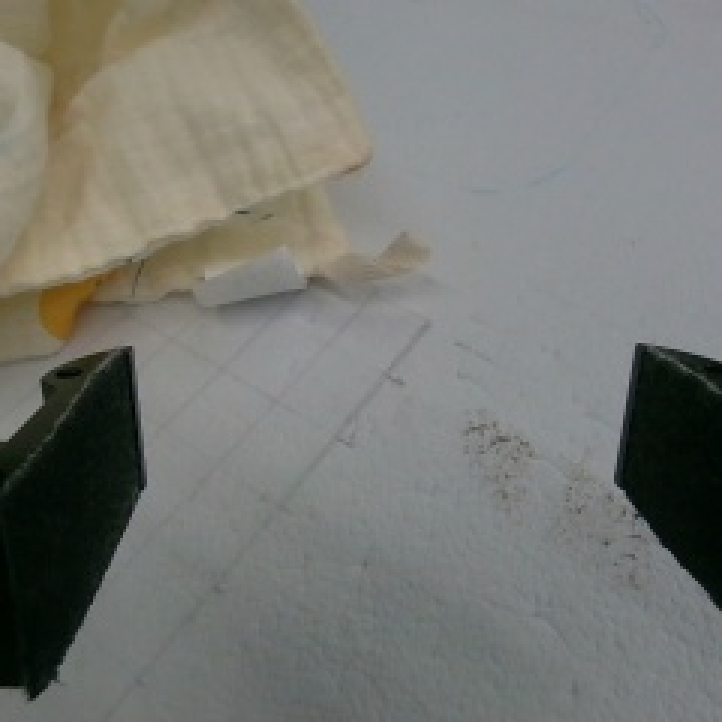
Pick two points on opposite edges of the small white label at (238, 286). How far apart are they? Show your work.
Physical span ≈ 3.3 cm
Edge pixels: (197, 302), (299, 265)
Apparent span = √((299 - 197)² + (302 - 265)²) = 109 px
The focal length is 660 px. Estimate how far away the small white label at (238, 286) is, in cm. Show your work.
Distance from the camera = focal length × physical span / apparent span = 660 × 3.3 / 109 = 20.0 cm
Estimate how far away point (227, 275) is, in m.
0.200
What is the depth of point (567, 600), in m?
0.141
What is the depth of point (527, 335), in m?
0.187
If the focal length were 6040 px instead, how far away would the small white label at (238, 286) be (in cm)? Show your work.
Distance from the camera = focal length × physical span / apparent span = 6040 × 3.3 / 109 = 182.9 cm
